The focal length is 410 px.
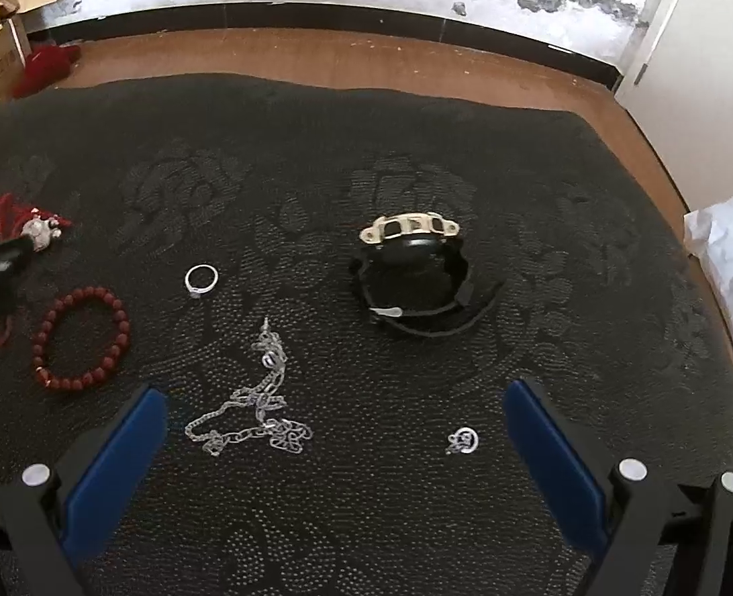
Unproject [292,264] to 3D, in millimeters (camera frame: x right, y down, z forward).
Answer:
(-43, -19, 237)

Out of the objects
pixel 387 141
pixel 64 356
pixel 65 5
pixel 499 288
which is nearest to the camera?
pixel 64 356

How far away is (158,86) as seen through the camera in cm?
30.9

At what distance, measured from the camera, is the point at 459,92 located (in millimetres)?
1145

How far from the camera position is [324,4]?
3.802 ft

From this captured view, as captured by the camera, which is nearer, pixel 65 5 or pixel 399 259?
pixel 399 259

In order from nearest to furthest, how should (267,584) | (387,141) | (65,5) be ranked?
(267,584)
(387,141)
(65,5)

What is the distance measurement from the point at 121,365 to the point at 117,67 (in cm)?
136.9

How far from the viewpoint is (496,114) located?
34.9 cm

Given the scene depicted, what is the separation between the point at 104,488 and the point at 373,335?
0.167 m

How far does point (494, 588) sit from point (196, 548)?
14.5 centimetres

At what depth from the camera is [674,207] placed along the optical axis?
1.066 metres

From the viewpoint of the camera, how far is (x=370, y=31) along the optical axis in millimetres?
1258

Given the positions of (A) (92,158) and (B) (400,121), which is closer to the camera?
(A) (92,158)

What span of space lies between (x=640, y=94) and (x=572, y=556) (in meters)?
1.697

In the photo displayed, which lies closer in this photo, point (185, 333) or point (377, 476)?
point (377, 476)

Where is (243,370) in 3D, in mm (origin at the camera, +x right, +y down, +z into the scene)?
(-62, 38, 202)

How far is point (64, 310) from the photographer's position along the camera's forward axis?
196mm

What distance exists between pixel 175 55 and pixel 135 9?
33.8cm

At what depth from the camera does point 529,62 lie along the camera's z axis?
134.9 centimetres

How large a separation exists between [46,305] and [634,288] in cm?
40.8

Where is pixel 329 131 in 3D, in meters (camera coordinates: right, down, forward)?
(-0.028, -0.129, 0.300)

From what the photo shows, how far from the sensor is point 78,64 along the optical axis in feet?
3.420
